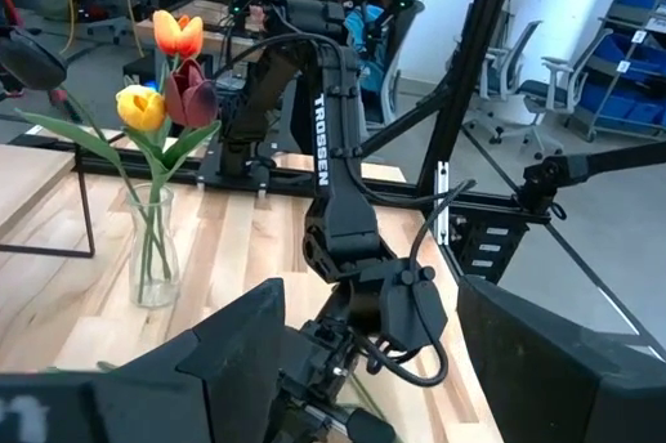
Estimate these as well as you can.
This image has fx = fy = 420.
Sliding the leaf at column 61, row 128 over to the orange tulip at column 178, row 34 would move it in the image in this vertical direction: up.
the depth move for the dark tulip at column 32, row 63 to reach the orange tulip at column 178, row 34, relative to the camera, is farther
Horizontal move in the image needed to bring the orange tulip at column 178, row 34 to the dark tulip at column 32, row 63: left.
